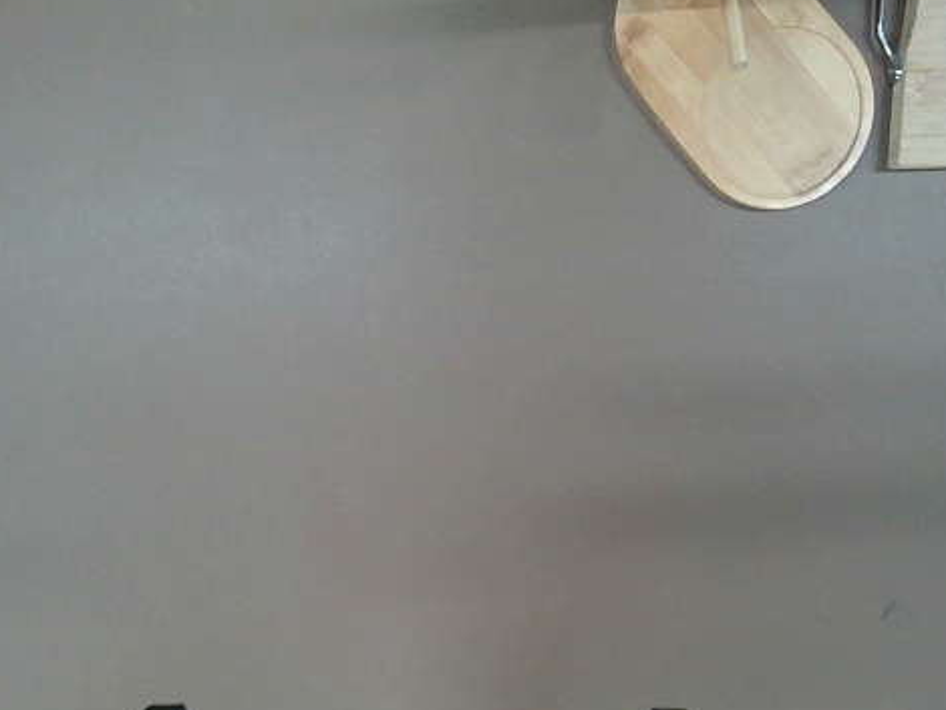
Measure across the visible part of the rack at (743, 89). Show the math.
Actual span ≈ 14.0 cm
Edge pixels: (664, 134), (819, 7)
Span in pixels = √((819 − 664)² + (134 − 7)²) = 200 px
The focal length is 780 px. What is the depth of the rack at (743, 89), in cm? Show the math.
Distance = focal length × actual span / span in pixels = 780 × 14.0 / 200 = 54.6 cm
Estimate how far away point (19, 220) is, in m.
0.61
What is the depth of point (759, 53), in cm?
56.7
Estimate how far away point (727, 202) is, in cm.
59.8
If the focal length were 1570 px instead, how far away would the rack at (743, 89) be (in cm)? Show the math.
Distance = focal length × actual span / span in pixels = 1570 × 14.0 / 200 = 109.9 cm
